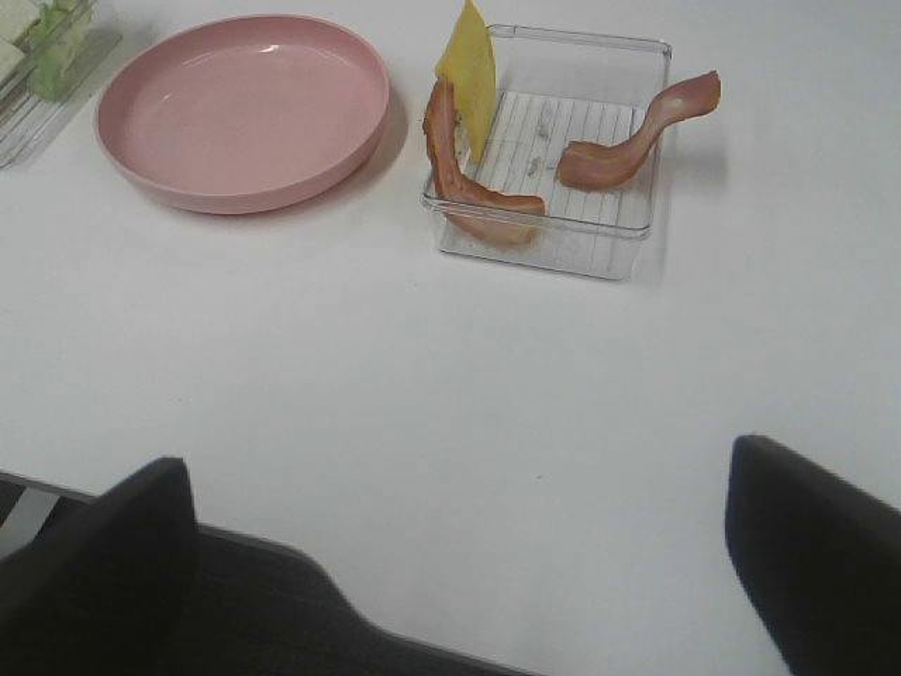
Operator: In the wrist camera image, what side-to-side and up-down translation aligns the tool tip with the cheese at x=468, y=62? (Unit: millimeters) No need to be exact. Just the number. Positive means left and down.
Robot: -19, -60
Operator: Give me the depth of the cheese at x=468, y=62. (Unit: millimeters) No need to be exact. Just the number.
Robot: 452
